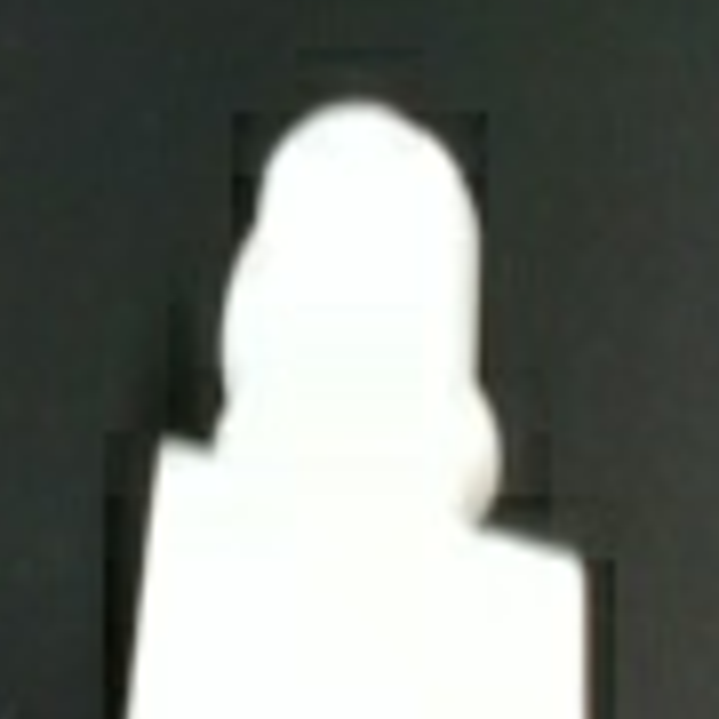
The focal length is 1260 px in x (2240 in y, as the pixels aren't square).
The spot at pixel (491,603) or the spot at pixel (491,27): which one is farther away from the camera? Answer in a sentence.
That would be the spot at pixel (491,27).
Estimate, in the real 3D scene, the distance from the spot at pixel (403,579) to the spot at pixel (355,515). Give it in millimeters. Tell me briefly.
Straight line: 4 mm.
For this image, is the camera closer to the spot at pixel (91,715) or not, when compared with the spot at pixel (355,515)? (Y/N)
N
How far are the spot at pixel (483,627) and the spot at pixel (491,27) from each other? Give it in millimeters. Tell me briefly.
About 68 mm, straight-line.
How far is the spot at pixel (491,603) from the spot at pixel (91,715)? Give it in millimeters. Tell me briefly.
roughly 42 mm
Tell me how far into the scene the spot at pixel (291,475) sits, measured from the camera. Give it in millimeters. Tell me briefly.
90 mm.
